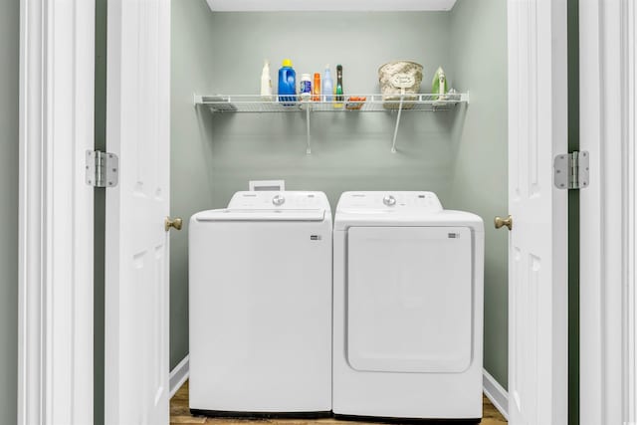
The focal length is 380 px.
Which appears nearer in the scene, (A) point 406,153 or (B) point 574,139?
(B) point 574,139

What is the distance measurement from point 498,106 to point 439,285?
919mm

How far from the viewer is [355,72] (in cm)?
247

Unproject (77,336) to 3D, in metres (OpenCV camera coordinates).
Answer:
(-0.53, 0.27, 0.83)

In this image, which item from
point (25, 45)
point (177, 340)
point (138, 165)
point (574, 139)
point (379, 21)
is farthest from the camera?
point (379, 21)

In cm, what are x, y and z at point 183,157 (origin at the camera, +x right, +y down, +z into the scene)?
(-71, -29, 201)

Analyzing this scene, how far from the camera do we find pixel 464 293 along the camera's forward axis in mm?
1634

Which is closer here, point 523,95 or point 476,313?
point 523,95

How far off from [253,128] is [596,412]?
2173mm

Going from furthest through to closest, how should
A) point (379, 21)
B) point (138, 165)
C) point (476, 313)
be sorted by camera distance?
point (379, 21), point (476, 313), point (138, 165)

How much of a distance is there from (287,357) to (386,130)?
1527mm

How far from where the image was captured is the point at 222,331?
168 cm

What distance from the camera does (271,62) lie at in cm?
246

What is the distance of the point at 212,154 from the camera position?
2.47 meters

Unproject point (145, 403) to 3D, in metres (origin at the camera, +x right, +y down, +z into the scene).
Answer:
(-0.52, 0.57, 1.15)

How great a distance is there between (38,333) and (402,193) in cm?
175

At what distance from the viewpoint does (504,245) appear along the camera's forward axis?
1839 mm

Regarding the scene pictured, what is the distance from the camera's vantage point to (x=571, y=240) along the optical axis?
0.92 meters

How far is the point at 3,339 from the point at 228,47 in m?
2.18

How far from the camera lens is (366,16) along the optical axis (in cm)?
246

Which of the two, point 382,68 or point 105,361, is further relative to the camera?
point 382,68

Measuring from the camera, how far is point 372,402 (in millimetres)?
1684

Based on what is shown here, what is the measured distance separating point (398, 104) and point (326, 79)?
1.52 feet
